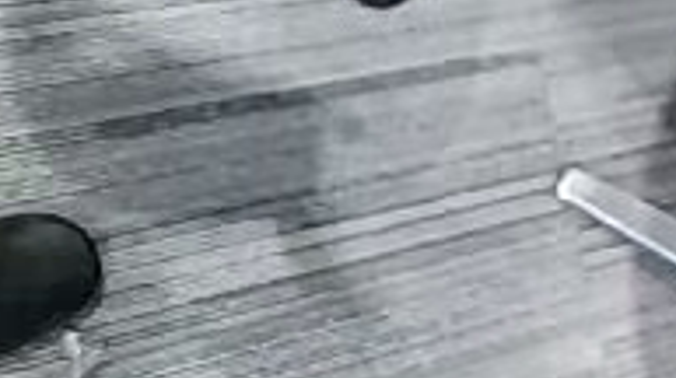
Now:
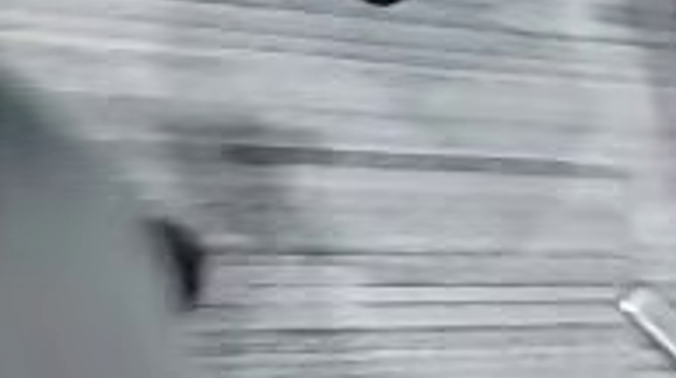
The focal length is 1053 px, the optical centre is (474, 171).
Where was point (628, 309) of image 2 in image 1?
[564, 195]
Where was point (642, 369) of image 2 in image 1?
[591, 250]
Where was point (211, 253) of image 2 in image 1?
[107, 238]
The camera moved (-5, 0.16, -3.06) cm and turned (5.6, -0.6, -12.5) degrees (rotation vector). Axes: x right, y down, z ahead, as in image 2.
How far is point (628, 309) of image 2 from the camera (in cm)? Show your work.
Same point in image 1: (564, 195)
Lens distortion: small
With the camera's turn undone = (564, 195) rotated by (-5.6, 0.6, 12.5) degrees = (557, 318)
Shift in x = 557 - 628 = -71 px
Pixels from centre = 557 - 474 = 83 px
Depth = (focal length × move right - pixels from centre × move ahead) / shift = (1053 × (-5) - 83 × (-3.06)) / (-71) = (-5265 - (-253.98)) / (-71) = -5011.02 / (-71) = 70.6 cm
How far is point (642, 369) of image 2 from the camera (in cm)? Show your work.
Same point in image 1: (591, 250)
Lens distortion: small
With the camera's turn undone = (591, 250) rotated by (-5.6, 0.6, 12.5) degrees = (572, 379)
Shift in x = 572 - 642 = -70 px
Pixels from centre = 572 - 474 = 98 px
Depth = (focal length × move right - pixels from centre × move ahead) / shift = (1053 × (-5) - 98 × (-3.06)) / (-70) = (-5265 - (-299.88)) / (-70) = -4965.12 / (-70) = 70.9 cm
